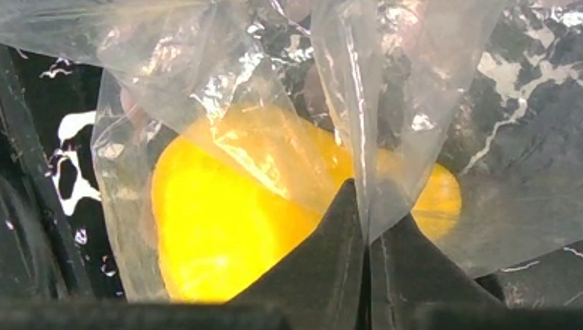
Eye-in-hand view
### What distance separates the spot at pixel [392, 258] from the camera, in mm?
96mm from the camera.

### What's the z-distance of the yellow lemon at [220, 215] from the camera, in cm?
Around 16.9cm.

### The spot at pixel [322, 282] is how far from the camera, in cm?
8.8cm.

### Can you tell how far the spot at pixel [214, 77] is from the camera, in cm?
17.7cm, roughly.

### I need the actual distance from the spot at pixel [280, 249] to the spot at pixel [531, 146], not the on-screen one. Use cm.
Best guess: 8.0cm.

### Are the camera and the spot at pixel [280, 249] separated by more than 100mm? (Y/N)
Y

